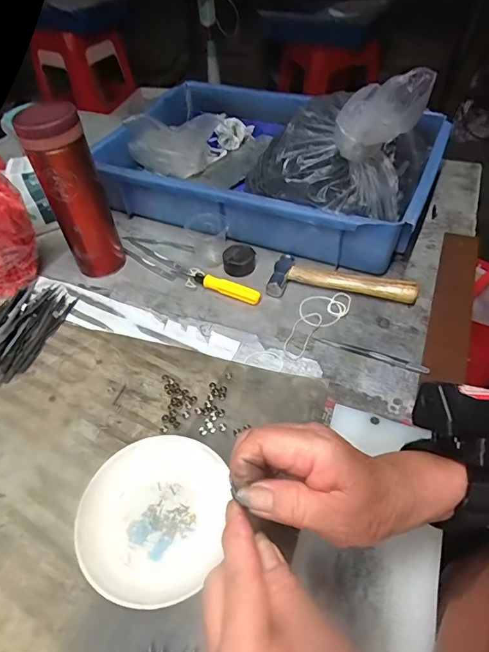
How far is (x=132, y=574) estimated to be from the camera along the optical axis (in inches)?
11.72

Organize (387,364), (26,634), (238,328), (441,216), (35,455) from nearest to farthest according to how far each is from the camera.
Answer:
(26,634), (35,455), (387,364), (238,328), (441,216)

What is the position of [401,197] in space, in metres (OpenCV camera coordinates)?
(0.169, -0.138, 0.467)

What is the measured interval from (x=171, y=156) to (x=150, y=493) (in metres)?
0.47

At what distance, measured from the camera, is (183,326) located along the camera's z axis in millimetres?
464

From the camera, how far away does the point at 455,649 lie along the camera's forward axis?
0.25 meters

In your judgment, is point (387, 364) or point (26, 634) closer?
point (26, 634)

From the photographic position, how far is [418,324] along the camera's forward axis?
45.0 centimetres

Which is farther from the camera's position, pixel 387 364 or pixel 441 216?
pixel 441 216

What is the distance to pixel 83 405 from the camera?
1.310 feet

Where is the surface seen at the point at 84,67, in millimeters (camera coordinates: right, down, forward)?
(-723, -1169, 1913)

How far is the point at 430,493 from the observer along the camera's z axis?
0.837 ft

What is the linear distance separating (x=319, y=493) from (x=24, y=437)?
11.08 inches

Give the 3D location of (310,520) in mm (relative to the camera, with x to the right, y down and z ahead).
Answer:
(35, 102, 226)

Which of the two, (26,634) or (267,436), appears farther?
(26,634)

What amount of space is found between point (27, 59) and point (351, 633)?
98.50 inches

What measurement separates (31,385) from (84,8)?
76.58 inches

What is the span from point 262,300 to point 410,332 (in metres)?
0.16

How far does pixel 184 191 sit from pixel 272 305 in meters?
0.18

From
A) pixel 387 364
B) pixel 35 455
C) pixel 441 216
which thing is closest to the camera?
pixel 35 455

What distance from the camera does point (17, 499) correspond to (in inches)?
13.50

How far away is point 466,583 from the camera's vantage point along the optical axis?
27.5 centimetres

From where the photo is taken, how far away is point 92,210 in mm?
470
